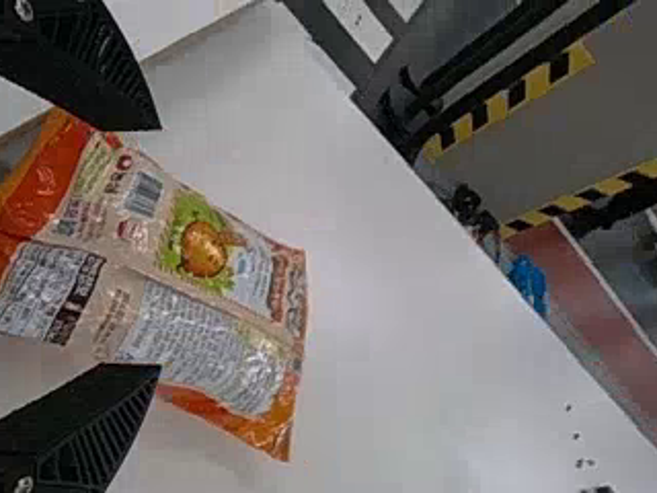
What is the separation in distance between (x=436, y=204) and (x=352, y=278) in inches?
8.91

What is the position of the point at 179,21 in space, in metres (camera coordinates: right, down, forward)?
(-0.127, -0.192, 0.375)

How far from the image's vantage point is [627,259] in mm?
4474

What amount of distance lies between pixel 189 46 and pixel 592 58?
192.2 centimetres

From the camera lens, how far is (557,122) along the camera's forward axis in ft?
6.593

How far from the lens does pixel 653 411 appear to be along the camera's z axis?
3.441 metres

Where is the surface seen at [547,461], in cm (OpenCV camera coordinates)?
(28.8, 28.3, 59.1)

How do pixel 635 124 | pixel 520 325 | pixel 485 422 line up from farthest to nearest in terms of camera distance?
pixel 635 124
pixel 520 325
pixel 485 422

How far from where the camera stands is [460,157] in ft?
7.458

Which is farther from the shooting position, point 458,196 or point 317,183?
point 458,196

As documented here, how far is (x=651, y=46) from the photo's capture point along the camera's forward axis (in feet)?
5.621

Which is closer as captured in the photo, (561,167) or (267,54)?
(267,54)

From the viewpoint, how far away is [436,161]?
2320 millimetres

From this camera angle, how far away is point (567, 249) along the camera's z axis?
328.8cm

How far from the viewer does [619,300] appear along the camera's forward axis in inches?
141.06

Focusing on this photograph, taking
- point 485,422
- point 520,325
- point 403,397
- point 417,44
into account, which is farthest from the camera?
point 417,44

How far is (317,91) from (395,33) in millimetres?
2390

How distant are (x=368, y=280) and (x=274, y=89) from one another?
232mm

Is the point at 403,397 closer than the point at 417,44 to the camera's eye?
Yes

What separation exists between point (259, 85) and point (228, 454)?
13.98 inches

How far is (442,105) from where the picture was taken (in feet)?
8.626

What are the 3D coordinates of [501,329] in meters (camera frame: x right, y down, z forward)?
(0.244, 0.117, 0.633)

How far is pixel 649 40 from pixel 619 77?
0.507 feet
